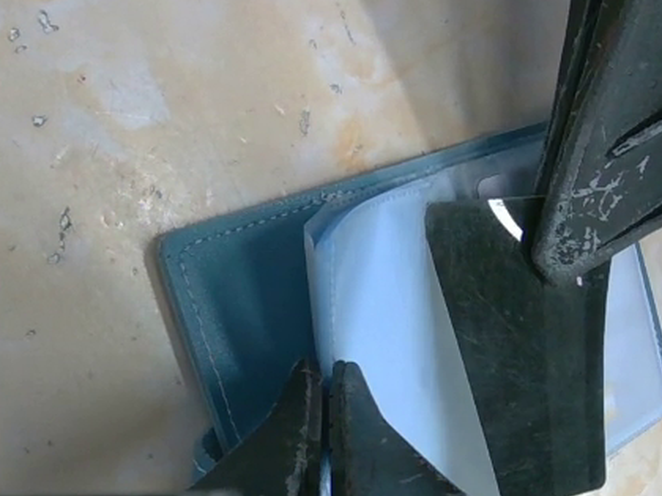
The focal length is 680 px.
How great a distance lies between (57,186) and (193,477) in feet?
0.215

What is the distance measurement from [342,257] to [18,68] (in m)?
0.077

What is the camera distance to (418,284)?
0.172 meters

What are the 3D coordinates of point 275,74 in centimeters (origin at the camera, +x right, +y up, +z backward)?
(-1.3, 4.0, -15.9)

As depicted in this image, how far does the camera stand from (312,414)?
0.110m

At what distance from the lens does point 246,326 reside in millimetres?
149

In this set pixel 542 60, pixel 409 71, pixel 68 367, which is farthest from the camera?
pixel 542 60

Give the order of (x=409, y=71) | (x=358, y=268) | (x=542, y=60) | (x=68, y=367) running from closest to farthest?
(x=68, y=367) → (x=358, y=268) → (x=409, y=71) → (x=542, y=60)

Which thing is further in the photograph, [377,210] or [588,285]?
[588,285]

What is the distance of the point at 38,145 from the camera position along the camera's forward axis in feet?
0.425

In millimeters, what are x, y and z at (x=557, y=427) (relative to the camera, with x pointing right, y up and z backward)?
(63, -50, -186)

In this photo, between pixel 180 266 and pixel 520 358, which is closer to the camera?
pixel 180 266

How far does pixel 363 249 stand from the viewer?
0.163 meters

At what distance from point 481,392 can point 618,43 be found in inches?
3.56

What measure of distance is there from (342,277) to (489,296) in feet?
0.143

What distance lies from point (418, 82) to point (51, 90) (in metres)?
0.094

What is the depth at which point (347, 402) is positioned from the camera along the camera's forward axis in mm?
115

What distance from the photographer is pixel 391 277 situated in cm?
16.7

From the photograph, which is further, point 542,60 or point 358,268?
point 542,60

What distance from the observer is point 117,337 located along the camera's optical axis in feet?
0.443

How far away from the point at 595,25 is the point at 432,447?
0.110 meters

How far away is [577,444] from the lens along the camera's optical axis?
0.620ft

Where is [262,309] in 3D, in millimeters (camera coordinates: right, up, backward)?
(-15, -14, -151)
